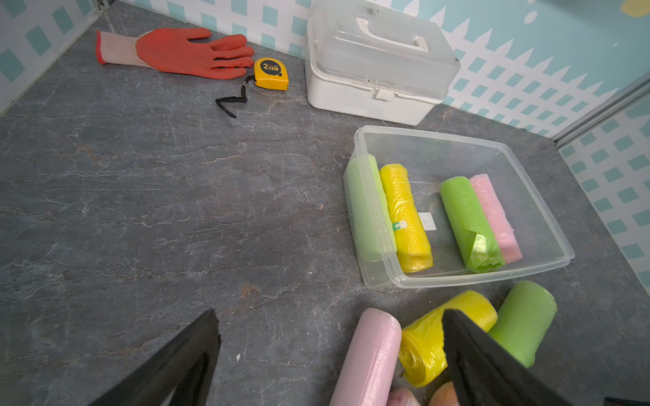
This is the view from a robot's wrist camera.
**Question:** Between pixel (x=378, y=230) and pixel (x=354, y=19), which is further from where the shot was taken?
**Answer:** pixel (x=354, y=19)

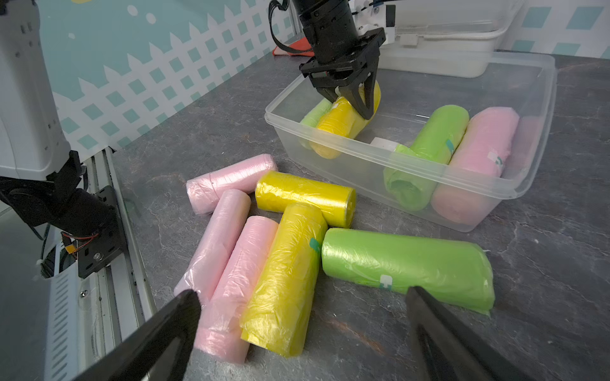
**Question:** Between pixel (x=437, y=153) and pixel (x=277, y=86), which is further from where the shot was taken?
**Answer:** pixel (x=277, y=86)

